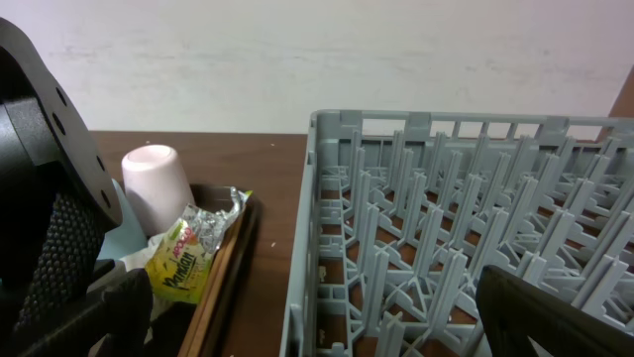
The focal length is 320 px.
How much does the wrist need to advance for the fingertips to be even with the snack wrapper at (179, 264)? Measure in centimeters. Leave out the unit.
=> 17
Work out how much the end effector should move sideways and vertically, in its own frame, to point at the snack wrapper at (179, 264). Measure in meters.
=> left: 0.13, down: 0.13
